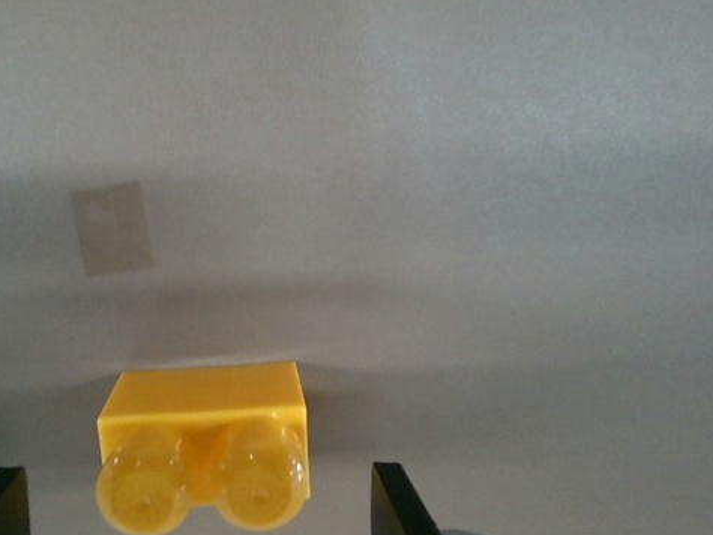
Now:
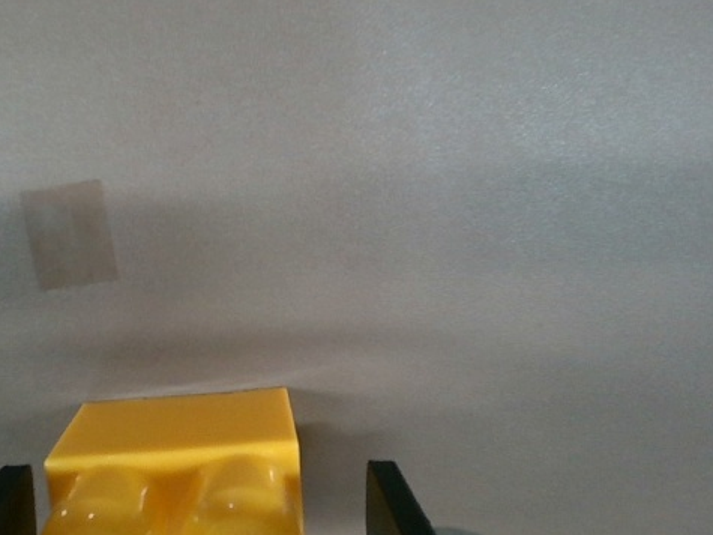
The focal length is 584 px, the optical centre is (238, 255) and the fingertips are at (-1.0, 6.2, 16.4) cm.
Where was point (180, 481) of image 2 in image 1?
[209, 436]
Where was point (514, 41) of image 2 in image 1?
[508, 38]
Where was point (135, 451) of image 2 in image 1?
[171, 412]
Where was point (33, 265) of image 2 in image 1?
[81, 254]
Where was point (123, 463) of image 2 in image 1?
[161, 422]
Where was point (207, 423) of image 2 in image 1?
[229, 390]
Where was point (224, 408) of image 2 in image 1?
[243, 377]
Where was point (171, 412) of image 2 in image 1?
[198, 380]
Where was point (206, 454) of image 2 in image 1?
[229, 415]
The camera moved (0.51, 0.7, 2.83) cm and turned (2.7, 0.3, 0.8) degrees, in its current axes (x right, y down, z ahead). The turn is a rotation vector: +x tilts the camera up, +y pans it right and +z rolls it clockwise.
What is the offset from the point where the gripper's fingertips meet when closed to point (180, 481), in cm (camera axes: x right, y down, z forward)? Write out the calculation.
In image 1: (209, 436)
Lens distortion: small
Corrected for the turn = (209, 436) rotated by (-2.7, -0.3, -0.8) degrees = (208, 467)
Parallax in x = 208 - 180 = 28 px
Pixels from centre = 208 - 238 = -30 px
Depth = (focal length * move right - pixels from centre * move ahead) / parallax = (584 * 0.51 - (-30) * 2.83) / 28 = (297.84 - (-84.9)) / 28 = 382.74 / 28 = 13.7 cm
Right of the camera = (x - centre x) * depth / focal length = (180 - 238) * 13.7 / 584 = -1.4 cm
Down from the camera = (y - centre y) * depth / focal length = (481 - 255) * 13.7 / 584 = 5.3 cm
From the fingertips = (right, down, depth) - fingertips = (-1.4, 5.3, 13.7) - (-1.0, 6.2, 16.4) = (-0.4, -0.9, -2.7) cm
Between the fingers? maybe
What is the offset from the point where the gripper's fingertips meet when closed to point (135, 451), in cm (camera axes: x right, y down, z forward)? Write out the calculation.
In image 1: (171, 412)
Lens distortion: small
Corrected for the turn = (171, 412) rotated by (-2.7, -0.3, -0.8) degrees = (169, 443)
Parallax in x = 169 - 135 = 34 px
Pixels from centre = 169 - 238 = -69 px
Depth = (focal length * move right - pixels from centre * move ahead) / parallax = (584 * 0.51 - (-69) * 2.83) / 34 = (297.84 - (-195.27)) / 34 = 493.11 / 34 = 14.5 cm
Right of the camera = (x - centre x) * depth / focal length = (135 - 238) * 14.5 / 584 = -2.6 cm
Down from the camera = (y - centre y) * depth / focal length = (451 - 255) * 14.5 / 584 = 4.9 cm
From the fingertips = (right, down, depth) - fingertips = (-2.6, 4.9, 14.5) - (-1.0, 6.2, 16.4) = (-1.6, -1.3, -1.9) cm
Between the fingers? maybe
